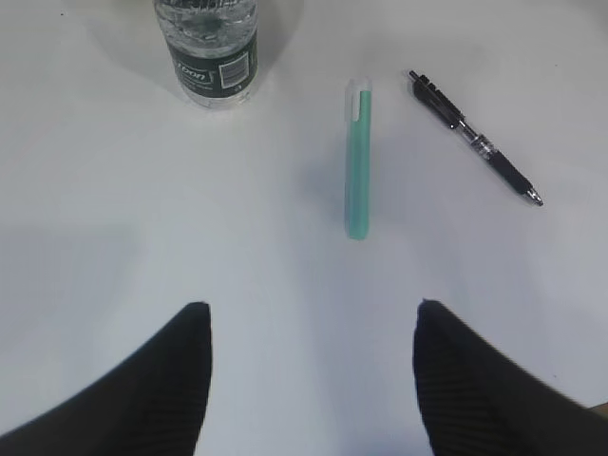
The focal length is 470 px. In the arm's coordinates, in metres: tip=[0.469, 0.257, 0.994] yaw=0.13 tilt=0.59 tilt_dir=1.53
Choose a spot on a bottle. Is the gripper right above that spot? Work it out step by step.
Bottle: pixel (210, 33)
Going straight down, the gripper lands at: (275, 320)
Offset right in the picture ≈ -0.044 m
Offset up in the picture ≈ 0.158 m
Picture right, in the arm's axes = (cos(yaw), sin(yaw)) = (cos(0.13), sin(0.13)) = (0.992, 0.130)
Picture up, in the arm's axes = (-sin(yaw), cos(yaw)) = (-0.130, 0.992)
Move = offset right · picture right + offset up · picture up = -0.044 · (0.992, 0.130) + 0.158 · (-0.130, 0.992) = (-0.064, 0.151) m
Goal = tip + move = (0.469, 0.257) + (-0.064, 0.151) = (0.405, 0.408) m
Length of the move = √((-0.064)² + 0.151²) = 0.164 m
Lined up (within 0.02 m)? 0.164 ≥ 0.02, so no
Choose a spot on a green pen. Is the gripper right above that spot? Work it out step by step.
Green pen: pixel (359, 89)
Going straight down, the gripper lands at: (275, 320)
Offset right in the picture ≈ 0.065 m
Offset up in the picture ≈ 0.181 m
Picture right, in the arm's axes = (cos(yaw), sin(yaw)) = (cos(0.13), sin(0.13)) = (0.992, 0.130)
Picture up, in the arm's axes = (-sin(yaw), cos(yaw)) = (-0.130, 0.992)
Move = offset right · picture right + offset up · picture up = 0.065 · (0.992, 0.130) + 0.181 · (-0.130, 0.992) = (0.041, 0.188) m
Goal = tip + move = (0.469, 0.257) + (0.041, 0.188) = (0.510, 0.445) m
Length of the move = √(0.041² + 0.188²) = 0.192 m
Lined up (within 0.02 m)? 0.192 ≥ 0.02, so no
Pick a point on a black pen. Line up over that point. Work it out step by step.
Black pen: pixel (425, 90)
Going straight down, the gripper lands at: (275, 320)
Offset right in the picture ≈ 0.116 m
Offset up in the picture ≈ 0.179 m
Picture right, in the arm's axes = (cos(yaw), sin(yaw)) = (cos(0.13), sin(0.13)) = (0.992, 0.130)
Picture up, in the arm's axes = (-sin(yaw), cos(yaw)) = (-0.130, 0.992)
Move = offset right · picture right + offset up · picture up = 0.116 · (0.992, 0.130) + 0.179 · (-0.130, 0.992) = (0.092, 0.193) m
Goal = tip + move = (0.469, 0.257) + (0.092, 0.193) = (0.561, 0.450) m
Length of the move = √(0.092² + 0.193²) = 0.214 m
Lined up already (within 0.02 m)? 0.214 ≥ 0.02, so no
